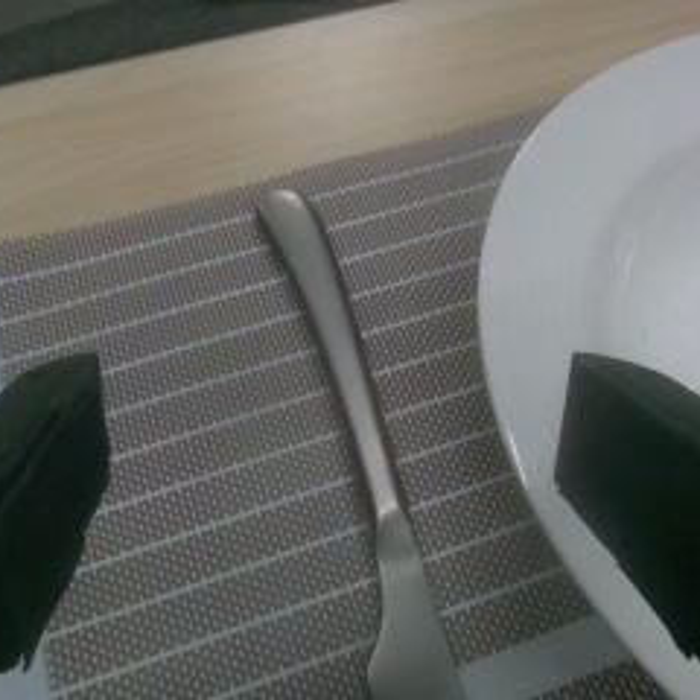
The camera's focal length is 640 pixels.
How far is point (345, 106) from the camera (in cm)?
24.6
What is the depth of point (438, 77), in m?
0.250
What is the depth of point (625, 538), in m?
0.085
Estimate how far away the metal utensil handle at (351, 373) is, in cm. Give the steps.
Actual size ≈ 10.0 cm
Opposite edges: (278, 189), (402, 501)
Size in the image = √((402 − 278)² + (501 − 189)²) = 336 px
Distance from the camera = focal length × actual size / size in the image = 640 × 10.0 / 336 = 19.0 cm
